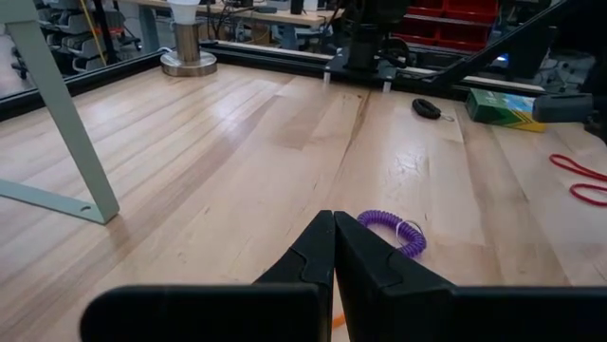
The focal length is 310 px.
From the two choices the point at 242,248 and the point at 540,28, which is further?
the point at 540,28

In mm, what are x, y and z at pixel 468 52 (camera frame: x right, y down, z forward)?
(1788, -1334, 3360)

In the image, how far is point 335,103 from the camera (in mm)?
474

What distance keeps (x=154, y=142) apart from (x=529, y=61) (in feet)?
11.983

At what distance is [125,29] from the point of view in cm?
283.5

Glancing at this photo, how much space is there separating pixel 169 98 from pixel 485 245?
43.2cm

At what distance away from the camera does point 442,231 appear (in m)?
0.250

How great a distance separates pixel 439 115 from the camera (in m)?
0.445

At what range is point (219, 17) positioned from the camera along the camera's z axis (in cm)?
182.6

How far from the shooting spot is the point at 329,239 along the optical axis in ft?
0.266

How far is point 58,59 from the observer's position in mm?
2467

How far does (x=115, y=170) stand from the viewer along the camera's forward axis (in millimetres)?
290

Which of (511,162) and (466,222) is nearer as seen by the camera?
(466,222)

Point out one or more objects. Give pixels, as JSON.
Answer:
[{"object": "purple coiled band", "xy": [394, 231]}]

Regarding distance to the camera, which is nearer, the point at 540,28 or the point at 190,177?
the point at 190,177

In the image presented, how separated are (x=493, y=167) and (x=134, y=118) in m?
0.434

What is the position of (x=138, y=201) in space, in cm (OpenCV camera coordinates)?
(-14.0, 2.4, 25.6)

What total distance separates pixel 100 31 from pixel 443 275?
298.1cm
